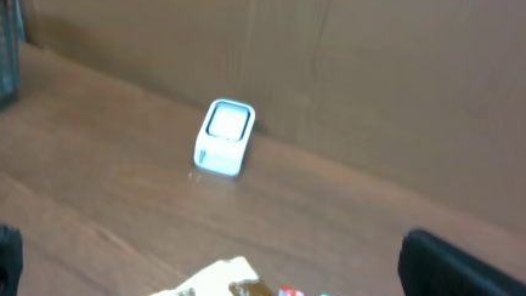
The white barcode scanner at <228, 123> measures 3.6 in across.
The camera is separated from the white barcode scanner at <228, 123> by 29.3 in.
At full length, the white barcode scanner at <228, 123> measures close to 5.5 in.
